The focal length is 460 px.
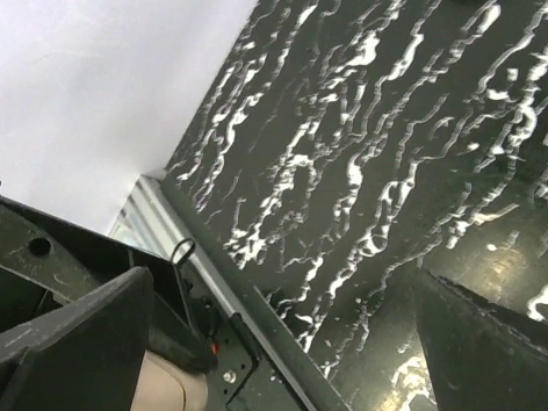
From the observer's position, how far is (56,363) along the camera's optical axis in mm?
88

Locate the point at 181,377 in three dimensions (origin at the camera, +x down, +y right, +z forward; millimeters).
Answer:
(55, -29, 144)

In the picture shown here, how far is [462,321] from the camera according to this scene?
0.342 ft

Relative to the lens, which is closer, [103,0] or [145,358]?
[145,358]

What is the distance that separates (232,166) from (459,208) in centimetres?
31.4

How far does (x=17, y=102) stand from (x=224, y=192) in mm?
300

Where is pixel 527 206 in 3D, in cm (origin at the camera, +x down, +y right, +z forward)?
(0.0, 20.0, 35.1)

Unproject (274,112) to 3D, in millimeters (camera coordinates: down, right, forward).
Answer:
(-118, 1, 579)

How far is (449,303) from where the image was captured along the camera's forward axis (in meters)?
0.112

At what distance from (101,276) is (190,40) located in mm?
557

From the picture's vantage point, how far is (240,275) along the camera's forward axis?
0.555 meters

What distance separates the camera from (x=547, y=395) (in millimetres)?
70

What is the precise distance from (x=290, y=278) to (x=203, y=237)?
170mm

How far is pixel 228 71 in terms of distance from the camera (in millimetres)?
668

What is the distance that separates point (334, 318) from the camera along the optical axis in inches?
17.69

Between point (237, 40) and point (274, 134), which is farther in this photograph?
point (237, 40)

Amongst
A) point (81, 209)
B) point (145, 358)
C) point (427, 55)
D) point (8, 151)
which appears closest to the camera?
point (145, 358)

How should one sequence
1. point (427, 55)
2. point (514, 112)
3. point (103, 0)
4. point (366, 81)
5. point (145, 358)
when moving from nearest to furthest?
1. point (145, 358)
2. point (514, 112)
3. point (427, 55)
4. point (366, 81)
5. point (103, 0)

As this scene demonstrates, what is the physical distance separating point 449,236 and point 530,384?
1.089 feet

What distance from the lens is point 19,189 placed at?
676 mm

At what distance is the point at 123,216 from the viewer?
0.775 m

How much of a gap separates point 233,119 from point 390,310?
35.0 centimetres

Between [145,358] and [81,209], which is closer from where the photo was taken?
[145,358]
